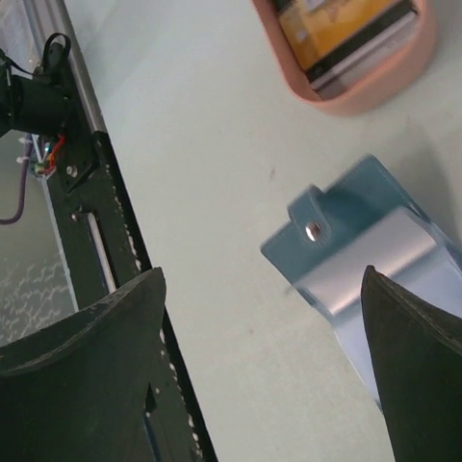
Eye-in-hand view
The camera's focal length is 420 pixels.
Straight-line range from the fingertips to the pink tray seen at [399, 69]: 7 inches.
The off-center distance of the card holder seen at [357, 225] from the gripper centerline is 2 inches right.
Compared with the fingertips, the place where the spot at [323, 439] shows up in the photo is lower.
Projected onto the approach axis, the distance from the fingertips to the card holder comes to 3 inches.
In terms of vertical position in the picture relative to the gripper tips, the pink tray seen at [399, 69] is further up.
